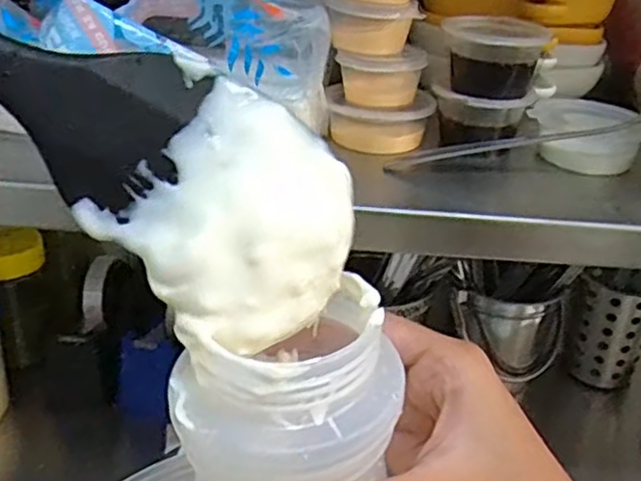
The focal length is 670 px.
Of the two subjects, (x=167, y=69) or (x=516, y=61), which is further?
(x=516, y=61)

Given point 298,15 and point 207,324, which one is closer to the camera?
point 207,324

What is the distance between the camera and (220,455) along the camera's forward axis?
0.595 ft

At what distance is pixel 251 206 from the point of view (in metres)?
0.178

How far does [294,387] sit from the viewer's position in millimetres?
173

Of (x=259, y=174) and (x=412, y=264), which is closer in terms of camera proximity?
(x=259, y=174)

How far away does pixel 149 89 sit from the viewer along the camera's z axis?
6.74 inches

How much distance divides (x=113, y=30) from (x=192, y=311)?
20.6 centimetres

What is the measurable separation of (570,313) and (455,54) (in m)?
0.395

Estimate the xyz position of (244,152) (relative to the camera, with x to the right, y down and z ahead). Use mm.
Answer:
(-20, -23, 179)

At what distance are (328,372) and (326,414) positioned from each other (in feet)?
0.045

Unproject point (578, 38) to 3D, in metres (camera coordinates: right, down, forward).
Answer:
(0.198, -0.156, 0.495)

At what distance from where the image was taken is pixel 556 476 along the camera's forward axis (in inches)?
8.39

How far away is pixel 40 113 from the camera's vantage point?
6.50 inches

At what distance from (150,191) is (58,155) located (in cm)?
2.3

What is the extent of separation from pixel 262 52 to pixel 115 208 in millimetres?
194

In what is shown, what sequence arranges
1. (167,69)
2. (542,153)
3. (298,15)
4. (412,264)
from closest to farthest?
(167,69) → (298,15) → (542,153) → (412,264)

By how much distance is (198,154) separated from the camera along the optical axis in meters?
0.177

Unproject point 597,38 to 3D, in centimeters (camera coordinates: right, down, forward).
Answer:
(21.0, -15.4, 48.8)

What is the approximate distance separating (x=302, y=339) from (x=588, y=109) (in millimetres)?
288

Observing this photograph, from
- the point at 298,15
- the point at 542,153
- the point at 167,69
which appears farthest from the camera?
the point at 542,153

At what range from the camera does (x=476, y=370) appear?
0.220m

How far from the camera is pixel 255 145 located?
0.592 ft
